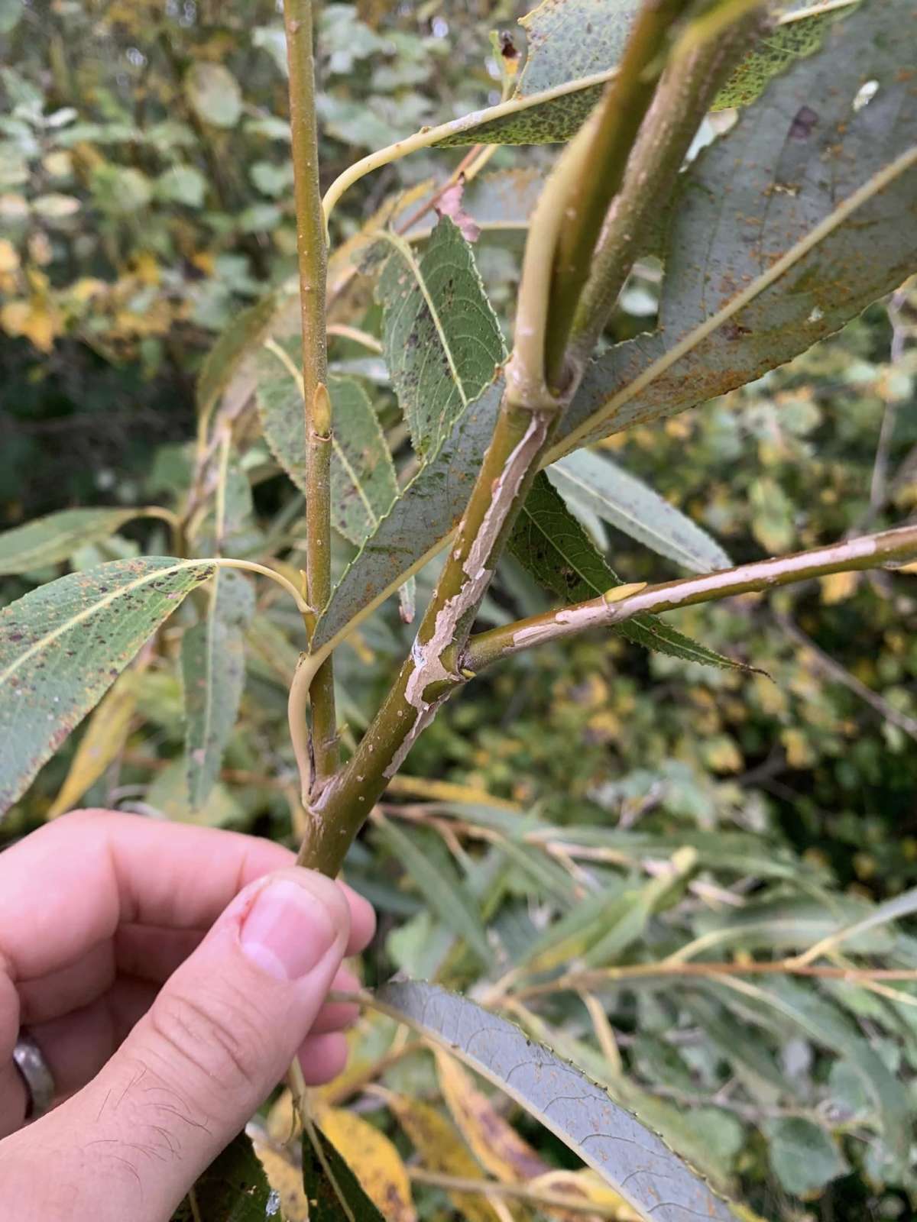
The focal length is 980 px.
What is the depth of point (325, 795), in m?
0.113
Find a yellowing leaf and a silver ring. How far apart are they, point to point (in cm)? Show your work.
Yellowing leaf: at (98, 745), depth ≈ 22.2 cm
Silver ring: at (34, 1075), depth ≈ 16.6 cm
Offset across the image ≈ 5.0 cm
Depth offset = 22.2 - 16.6 = 5.6 cm
Straight-line distance = sqrt(offset across the image^2 + depth offset^2) = sqrt(5.0^2 + 5.6^2) = 7.5 cm
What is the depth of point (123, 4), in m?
0.309
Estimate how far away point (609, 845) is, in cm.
26.7
